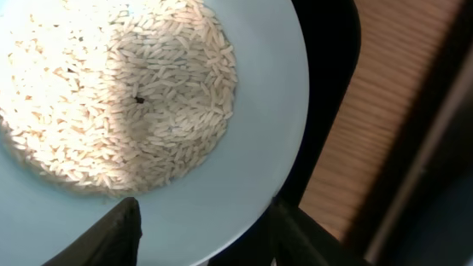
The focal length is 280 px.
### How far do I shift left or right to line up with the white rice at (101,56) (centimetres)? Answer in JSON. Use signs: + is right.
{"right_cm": -4.3}

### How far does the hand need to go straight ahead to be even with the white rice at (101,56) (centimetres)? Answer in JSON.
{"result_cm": 4.6}

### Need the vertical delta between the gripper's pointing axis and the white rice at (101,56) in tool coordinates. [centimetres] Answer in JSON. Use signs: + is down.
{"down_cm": -4.2}

